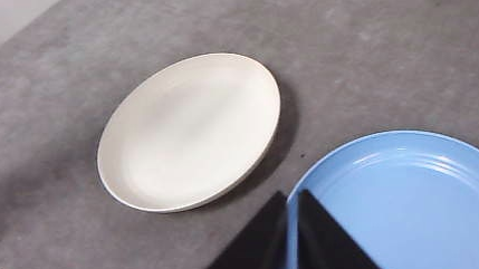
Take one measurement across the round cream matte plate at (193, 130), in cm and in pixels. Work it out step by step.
Real size ≈ 19.9 cm
Edges: (105, 186), (274, 80)
Size in pixels = √((274 − 105)² + (186 − 80)²) = 199 px
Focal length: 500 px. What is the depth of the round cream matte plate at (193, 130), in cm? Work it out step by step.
Depth = focal length × real size ÷ size in pixels = 500 × 19.9 ÷ 199 = 50.0 cm
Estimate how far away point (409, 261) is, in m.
0.388
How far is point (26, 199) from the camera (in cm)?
54.9
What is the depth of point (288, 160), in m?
0.487
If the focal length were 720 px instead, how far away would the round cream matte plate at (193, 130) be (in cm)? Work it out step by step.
Depth = focal length × real size ÷ size in pixels = 720 × 19.9 ÷ 199 = 72.0 cm
